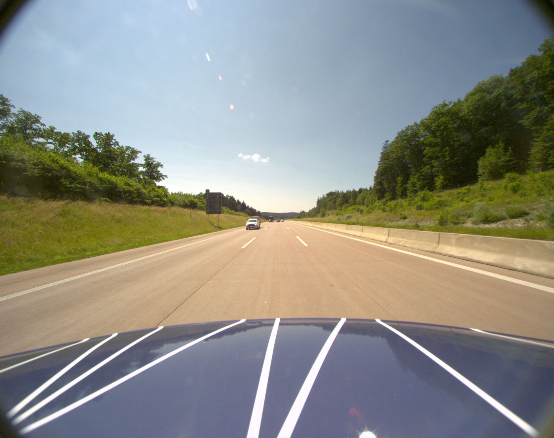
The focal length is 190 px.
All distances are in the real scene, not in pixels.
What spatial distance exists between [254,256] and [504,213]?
3723cm

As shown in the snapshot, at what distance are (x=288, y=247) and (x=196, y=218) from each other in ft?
87.4

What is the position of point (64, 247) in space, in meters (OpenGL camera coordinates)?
(-12.21, -1.48, -11.10)

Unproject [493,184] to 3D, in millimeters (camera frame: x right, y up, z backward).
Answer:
(45518, 7836, -41069)

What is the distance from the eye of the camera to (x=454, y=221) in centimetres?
3217

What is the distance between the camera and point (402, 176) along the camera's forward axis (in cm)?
7870

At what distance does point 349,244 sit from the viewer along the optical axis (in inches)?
456

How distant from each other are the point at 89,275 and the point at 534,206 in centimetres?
4573

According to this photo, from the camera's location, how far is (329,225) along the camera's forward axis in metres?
24.1

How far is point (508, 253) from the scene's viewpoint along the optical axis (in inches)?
209

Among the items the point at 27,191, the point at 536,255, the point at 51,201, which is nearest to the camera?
the point at 536,255

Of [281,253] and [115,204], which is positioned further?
[115,204]

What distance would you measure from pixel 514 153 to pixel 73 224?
268 feet

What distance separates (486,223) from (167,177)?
71.7 m

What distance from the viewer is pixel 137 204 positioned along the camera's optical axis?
2523 centimetres

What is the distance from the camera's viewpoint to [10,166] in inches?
535

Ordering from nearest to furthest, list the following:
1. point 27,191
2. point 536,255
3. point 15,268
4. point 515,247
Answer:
point 536,255
point 515,247
point 15,268
point 27,191

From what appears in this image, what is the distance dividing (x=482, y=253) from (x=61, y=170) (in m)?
28.5

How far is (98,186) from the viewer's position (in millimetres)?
20374

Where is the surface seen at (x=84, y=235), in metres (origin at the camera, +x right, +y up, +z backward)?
(-13.15, -0.98, -13.24)

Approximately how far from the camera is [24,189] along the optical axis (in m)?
15.2

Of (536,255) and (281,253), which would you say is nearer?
(536,255)

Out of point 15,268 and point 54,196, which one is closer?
point 15,268
